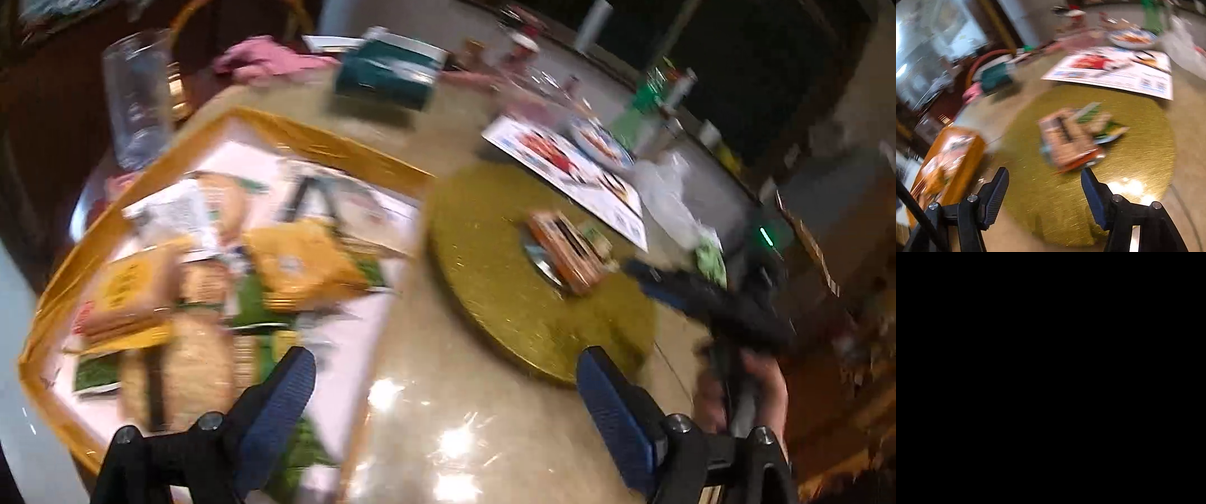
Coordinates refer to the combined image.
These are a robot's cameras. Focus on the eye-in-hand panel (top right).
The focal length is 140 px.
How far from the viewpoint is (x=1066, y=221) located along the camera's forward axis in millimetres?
150

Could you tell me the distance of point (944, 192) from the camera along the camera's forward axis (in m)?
0.18

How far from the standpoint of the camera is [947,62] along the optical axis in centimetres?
96.3

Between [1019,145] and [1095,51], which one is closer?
[1019,145]

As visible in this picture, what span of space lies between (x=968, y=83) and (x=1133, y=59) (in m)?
1.26

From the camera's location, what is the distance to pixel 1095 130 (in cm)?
18.6

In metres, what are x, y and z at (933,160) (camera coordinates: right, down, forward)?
(-0.324, 0.093, 0.292)

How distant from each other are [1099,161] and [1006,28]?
175.4cm

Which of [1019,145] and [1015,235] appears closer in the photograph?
[1015,235]

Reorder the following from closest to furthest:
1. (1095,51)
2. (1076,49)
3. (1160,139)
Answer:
(1160,139) → (1095,51) → (1076,49)

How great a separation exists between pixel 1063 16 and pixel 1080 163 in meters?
0.63

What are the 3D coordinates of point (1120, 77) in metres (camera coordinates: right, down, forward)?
(0.149, -0.104, 0.269)

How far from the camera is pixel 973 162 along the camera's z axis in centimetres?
24.1

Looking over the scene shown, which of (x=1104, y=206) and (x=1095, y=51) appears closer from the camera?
(x=1104, y=206)

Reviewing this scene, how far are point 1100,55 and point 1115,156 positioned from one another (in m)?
0.31

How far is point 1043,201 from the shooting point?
0.582ft

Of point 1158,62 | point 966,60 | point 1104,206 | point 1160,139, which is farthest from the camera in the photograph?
point 966,60

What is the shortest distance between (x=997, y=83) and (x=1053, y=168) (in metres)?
0.33

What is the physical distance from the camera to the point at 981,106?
502 millimetres

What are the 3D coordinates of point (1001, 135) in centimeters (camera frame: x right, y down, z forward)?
(-12.1, 2.2, 33.5)

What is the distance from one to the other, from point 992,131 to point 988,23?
4.761ft

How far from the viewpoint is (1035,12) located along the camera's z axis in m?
1.27

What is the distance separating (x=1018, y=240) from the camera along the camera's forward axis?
0.533 ft
